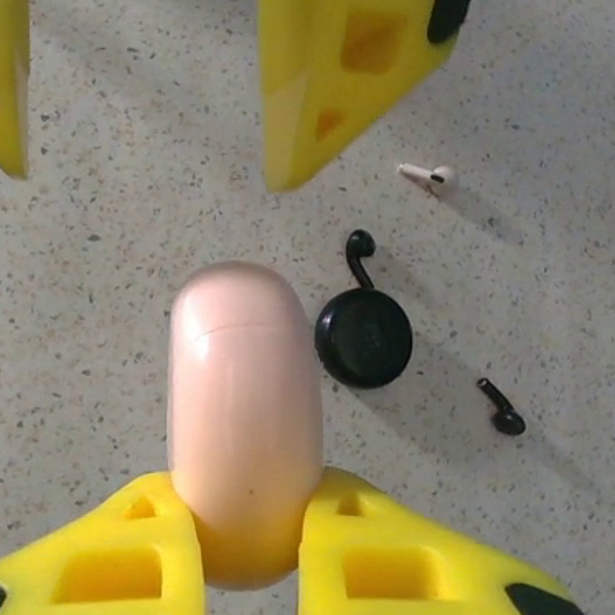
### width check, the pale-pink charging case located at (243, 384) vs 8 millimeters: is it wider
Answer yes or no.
yes

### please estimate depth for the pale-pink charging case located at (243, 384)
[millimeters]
80

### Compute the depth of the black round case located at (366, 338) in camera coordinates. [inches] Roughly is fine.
12

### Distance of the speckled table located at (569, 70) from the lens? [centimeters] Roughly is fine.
41

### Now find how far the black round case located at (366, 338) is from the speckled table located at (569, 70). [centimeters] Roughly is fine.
24

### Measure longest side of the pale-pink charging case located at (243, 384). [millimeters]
44

